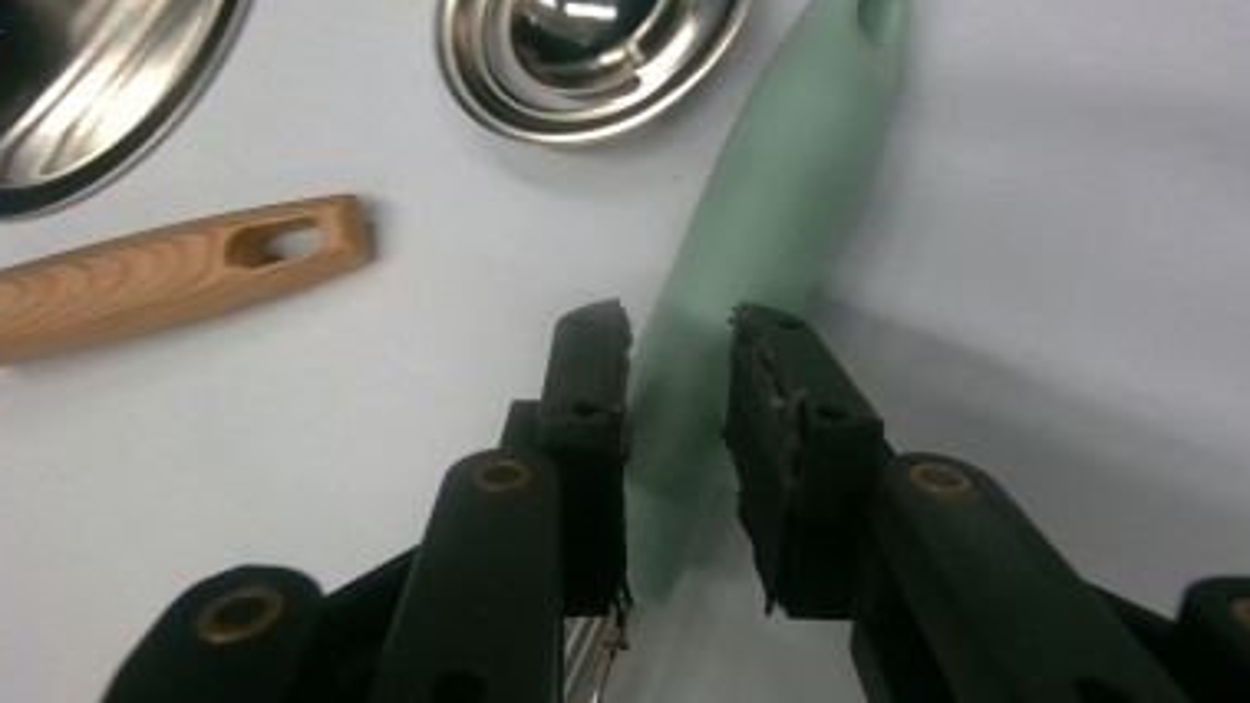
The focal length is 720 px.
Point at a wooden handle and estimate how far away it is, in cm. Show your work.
Pixel: (136, 285)
Edges: (125, 239), (148, 332)
Apparent span = √((148 - 125)² + (332 - 239)²) = 96 px
Actual span ≈ 2.2 cm
Depth = focal length · actual span / apparent span = 720 · 2.2 / 96 = 16.5 cm
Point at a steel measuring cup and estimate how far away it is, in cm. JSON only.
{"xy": [595, 21], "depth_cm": 15.1}
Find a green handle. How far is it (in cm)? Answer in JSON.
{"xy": [763, 249], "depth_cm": 11.0}
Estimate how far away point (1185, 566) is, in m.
0.109
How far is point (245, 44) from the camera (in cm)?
19.6
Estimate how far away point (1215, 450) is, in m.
0.112
